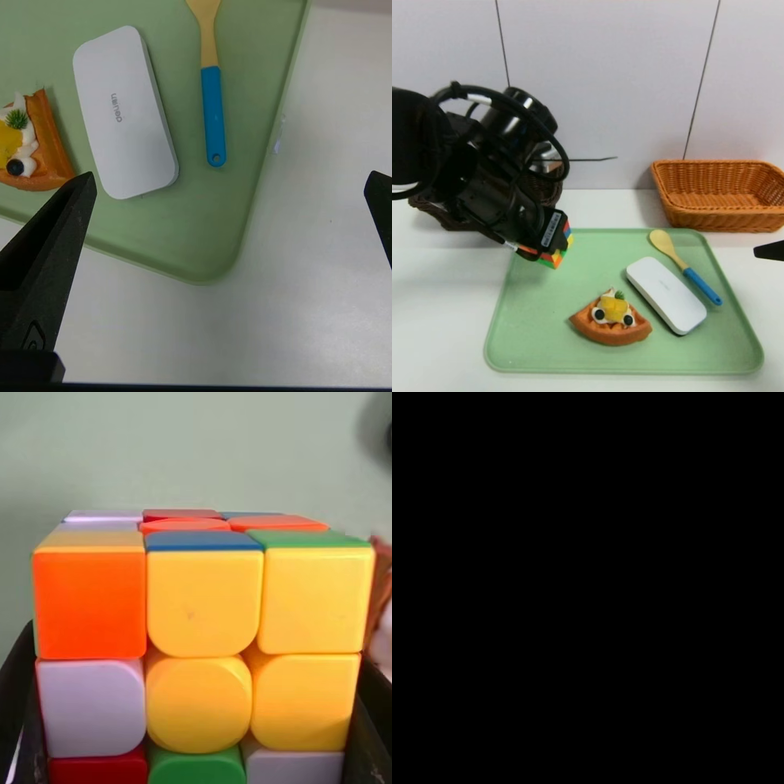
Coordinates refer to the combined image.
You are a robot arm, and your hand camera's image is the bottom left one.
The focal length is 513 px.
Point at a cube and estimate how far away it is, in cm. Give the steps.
Pixel: (202, 675)
Endpoints: (146, 703), (251, 705)
Span in pixels = √((251 - 146)² + (705 - 703)²) = 105 px
Actual span ≈ 2.1 cm
Depth = focal length × actual span / span in pixels = 513 × 2.1 / 105 = 10.3 cm
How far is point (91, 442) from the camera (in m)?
0.227
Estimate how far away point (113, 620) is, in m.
0.095
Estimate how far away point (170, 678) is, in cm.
9.9
